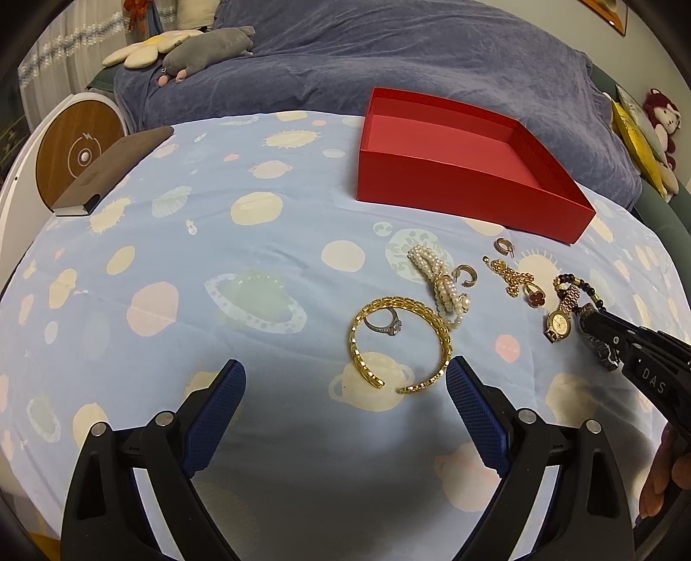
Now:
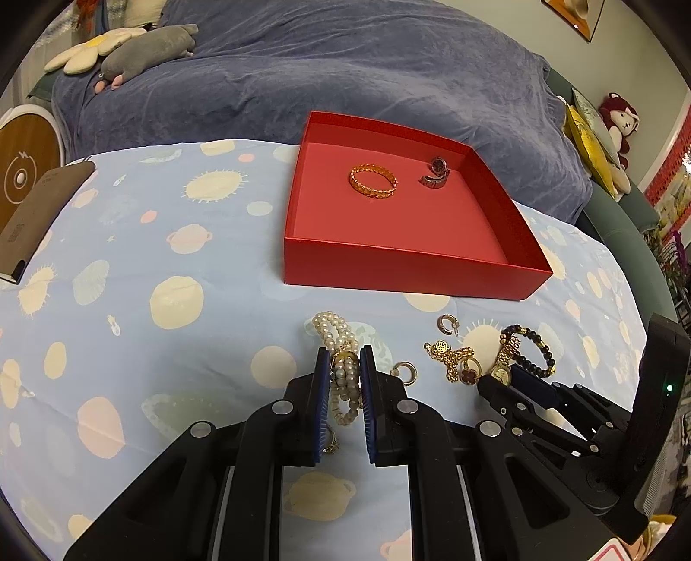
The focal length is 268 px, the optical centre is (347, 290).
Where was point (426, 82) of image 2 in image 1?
[477, 78]
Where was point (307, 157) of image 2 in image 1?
[373, 120]
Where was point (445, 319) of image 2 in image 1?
[501, 243]
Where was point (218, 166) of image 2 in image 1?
[294, 127]
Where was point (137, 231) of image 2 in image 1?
[219, 166]
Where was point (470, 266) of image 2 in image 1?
[518, 188]
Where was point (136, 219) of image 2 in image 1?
[219, 159]
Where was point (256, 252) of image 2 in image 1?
[331, 179]
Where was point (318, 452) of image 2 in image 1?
moved
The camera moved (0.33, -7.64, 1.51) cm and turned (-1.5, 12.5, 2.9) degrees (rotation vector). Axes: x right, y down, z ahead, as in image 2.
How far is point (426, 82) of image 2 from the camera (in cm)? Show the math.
Match in image 1: (477, 78)
Lens distortion: too large to triangulate
Depth by eye ≈ 73.4 cm
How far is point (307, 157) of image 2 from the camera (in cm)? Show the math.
Match in image 1: (373, 120)
Lens distortion: too large to triangulate
Depth by eye ≈ 30.0 cm
